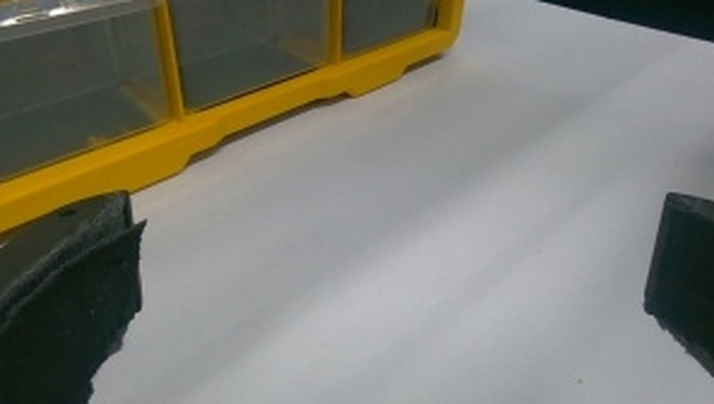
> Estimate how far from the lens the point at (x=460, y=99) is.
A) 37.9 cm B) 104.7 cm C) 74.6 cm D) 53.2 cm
A
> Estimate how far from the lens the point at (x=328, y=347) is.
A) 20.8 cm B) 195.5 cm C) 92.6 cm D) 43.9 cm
A
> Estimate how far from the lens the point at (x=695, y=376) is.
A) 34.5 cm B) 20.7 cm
B
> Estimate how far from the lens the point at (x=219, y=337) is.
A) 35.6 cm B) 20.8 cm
B
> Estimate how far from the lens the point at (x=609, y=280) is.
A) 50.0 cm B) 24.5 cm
B
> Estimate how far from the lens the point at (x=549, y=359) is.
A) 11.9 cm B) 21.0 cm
B
